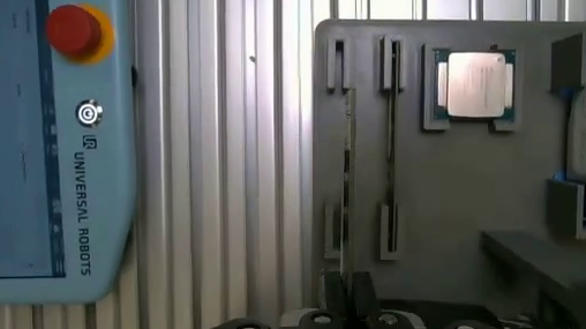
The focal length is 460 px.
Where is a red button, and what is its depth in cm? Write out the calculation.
Pixel: (73, 29)
Endpoints: (73, 5), (73, 57)
Apparent size = 57 - 5 = 52 px
True size ≈ 3.0 cm
Depth = focal length * true size / apparent size = 460 * 3.0 / 52 = 26.5 cm
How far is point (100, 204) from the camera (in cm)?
28.8
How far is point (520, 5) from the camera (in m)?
0.314
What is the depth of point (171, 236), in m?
0.327
